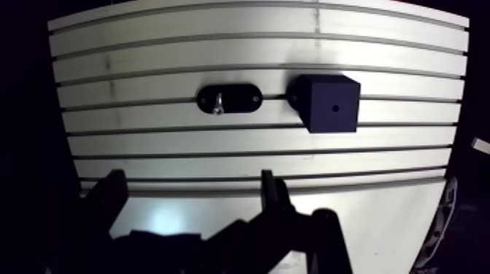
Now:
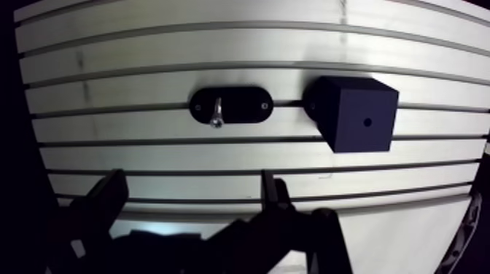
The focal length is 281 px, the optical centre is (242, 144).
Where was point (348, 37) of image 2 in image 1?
[322, 43]
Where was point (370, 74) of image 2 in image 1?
[342, 72]
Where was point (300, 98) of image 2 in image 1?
[284, 92]
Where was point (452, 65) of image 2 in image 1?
[416, 62]
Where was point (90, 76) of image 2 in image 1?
[115, 76]
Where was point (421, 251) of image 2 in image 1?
[403, 229]
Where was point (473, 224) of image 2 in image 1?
[451, 205]
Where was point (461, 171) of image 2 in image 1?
[434, 155]
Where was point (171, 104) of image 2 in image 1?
[182, 98]
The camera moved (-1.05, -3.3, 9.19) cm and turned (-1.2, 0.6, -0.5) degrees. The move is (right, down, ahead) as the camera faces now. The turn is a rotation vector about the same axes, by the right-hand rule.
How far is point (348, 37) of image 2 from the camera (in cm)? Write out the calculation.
Same point in image 1: (322, 43)
Lens distortion: too large to triangulate
Depth by eye ≈ 31.5 cm
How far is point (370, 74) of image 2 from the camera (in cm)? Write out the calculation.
Same point in image 1: (342, 72)
Lens distortion: too large to triangulate
Depth by eye ≈ 33.5 cm
